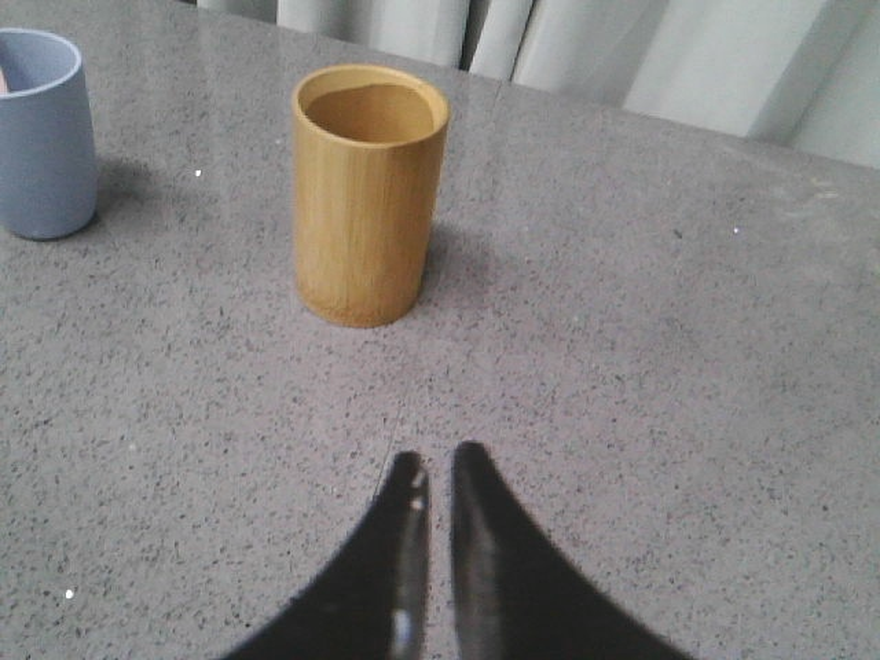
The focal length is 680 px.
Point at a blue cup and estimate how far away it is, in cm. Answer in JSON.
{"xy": [47, 140], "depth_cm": 36.7}
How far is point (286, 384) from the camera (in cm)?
37.0
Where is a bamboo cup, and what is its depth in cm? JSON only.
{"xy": [371, 123], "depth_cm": 39.0}
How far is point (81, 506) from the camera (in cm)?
30.7
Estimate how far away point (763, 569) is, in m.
0.334
